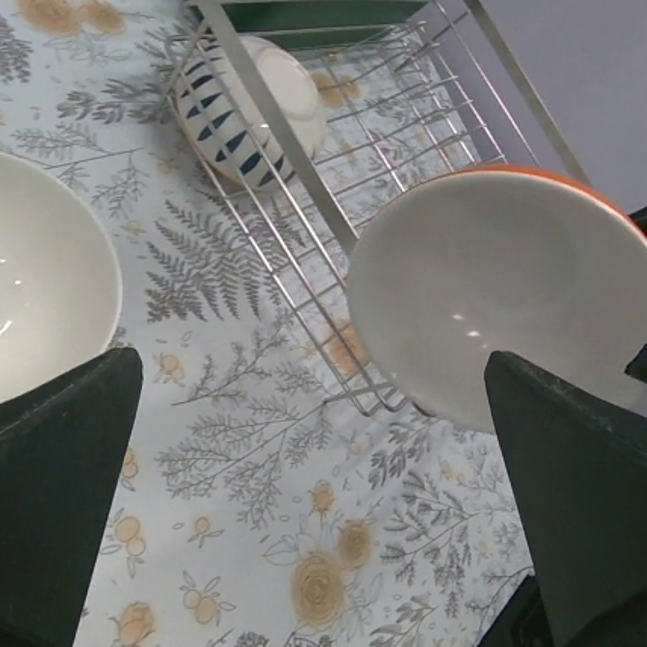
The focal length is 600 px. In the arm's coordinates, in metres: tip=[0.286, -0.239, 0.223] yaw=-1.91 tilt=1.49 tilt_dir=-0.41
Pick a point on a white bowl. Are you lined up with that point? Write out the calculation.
White bowl: at (508, 257)
Where the gripper would land if lowered straight down: (39, 508)
Offset right in the picture ≈ 0.081 m
Offset up in the picture ≈ 0.065 m
Picture right, in the arm's axes = (cos(yaw), sin(yaw)) = (cos(-1.91), sin(-1.91)) = (-0.333, -0.943)
Picture up, in the arm's axes = (-sin(yaw), cos(yaw)) = (0.943, -0.333)
Move = offset right · picture right + offset up · picture up = 0.081 · (-0.333, -0.943) + 0.065 · (0.943, -0.333) = (0.034, -0.098) m
Goal = tip + move = (0.286, -0.239) + (0.034, -0.098) = (0.320, -0.337) m
Length of the move = √(0.034² + (-0.098)²) = 0.104 m
Lined up (within 0.02 m)? 0.104 ≥ 0.02, so no
